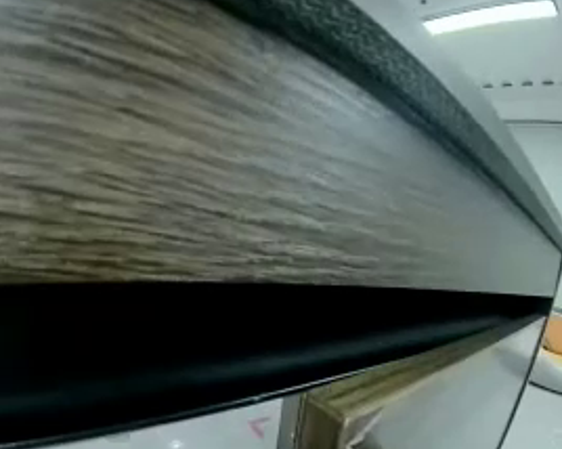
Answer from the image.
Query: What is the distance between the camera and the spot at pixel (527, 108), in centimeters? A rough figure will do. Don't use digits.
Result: three hundred nineteen centimetres
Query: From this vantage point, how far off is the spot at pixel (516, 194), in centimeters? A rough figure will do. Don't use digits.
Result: fourteen centimetres
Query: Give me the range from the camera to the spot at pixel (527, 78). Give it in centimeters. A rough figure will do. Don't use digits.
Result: three hundred two centimetres
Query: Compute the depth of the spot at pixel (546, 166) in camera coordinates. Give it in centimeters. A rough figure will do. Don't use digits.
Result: two hundred ninety-seven centimetres
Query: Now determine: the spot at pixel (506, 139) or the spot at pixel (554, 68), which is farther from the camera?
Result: the spot at pixel (554, 68)
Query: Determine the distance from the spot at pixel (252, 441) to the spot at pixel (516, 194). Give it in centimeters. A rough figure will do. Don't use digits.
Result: one hundred seven centimetres
